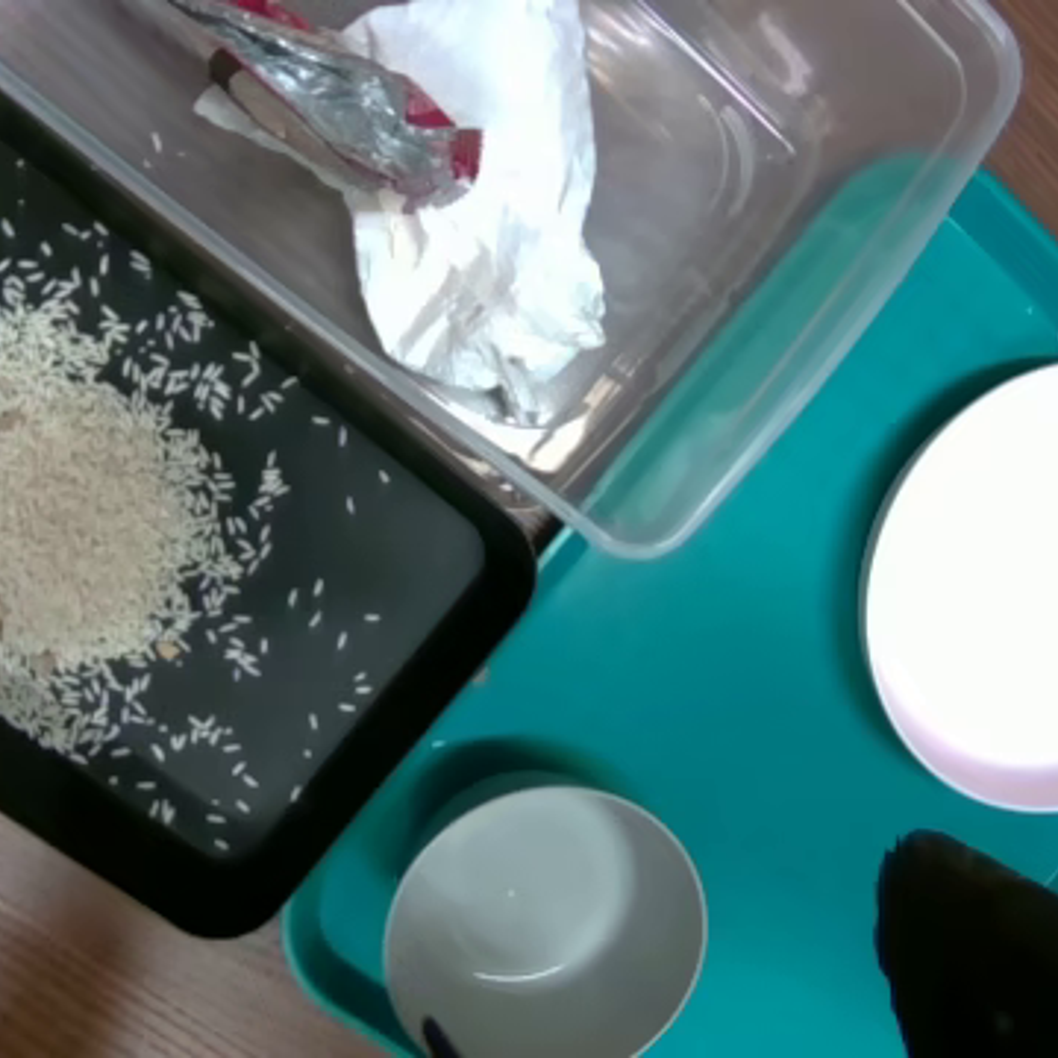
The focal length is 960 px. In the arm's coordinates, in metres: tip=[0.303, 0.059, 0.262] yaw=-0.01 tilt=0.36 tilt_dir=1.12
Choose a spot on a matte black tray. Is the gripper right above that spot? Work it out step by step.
Matte black tray: at (371, 545)
Where the gripper would land: (312, 529)
Error right in the image ≈ 0.022 m
Error up in the image ≈ -0.007 m
Image right, in the arm's axes = (cos(yaw), sin(yaw)) = (cos(-0.01), sin(-0.01)) = (1.000, -0.010)
Image up, in the arm's axes = (-sin(yaw), cos(yaw)) = (0.010, 1.000)
Move = error right * image right + error up * image up = 0.022 * (1.000, -0.010) + (-0.007) * (0.010, 1.000) = (0.022, -0.007) m
Goal = tip + move = (0.303, 0.059) + (0.022, -0.007) = (0.325, 0.052) m
Distance to move = sqrt(0.022^2 + (-0.007)^2) = 0.023 m
Lined up (within 0.02 m)? 0.023 >= 0.02, so no
